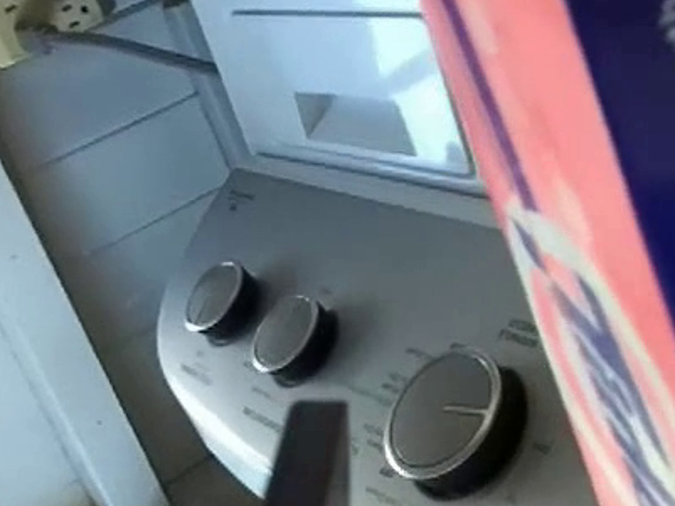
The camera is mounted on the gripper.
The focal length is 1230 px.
does the spot at pixel x=655, y=348 sit closer to the lens than the spot at pixel x=325, y=286 does
True or false?
Answer:
True.
The spot at pixel x=184, y=342 — depth? I need it in centimeters. Roughly is fine.
Answer:
77
how far the spot at pixel x=184, y=342 from the spot at pixel x=320, y=231
I need it in centimeters. Roughly is fine.
Answer:
11
What's the spatial distance between the spot at pixel x=556, y=231 and the spot at pixel x=325, y=286? I need it in centimeters. Roughly is fine.
Answer:
50
I'd like to know the distance between the spot at pixel x=655, y=348 and the spot at pixel x=29, y=170. I need it in centimeters. Roughly is fine.
Answer:
87
Give me the difference in range between the spot at pixel x=320, y=231 and the spot at pixel x=556, y=231, the first being farther. I need it in centimeters. Roughly is fine.
Answer:
54
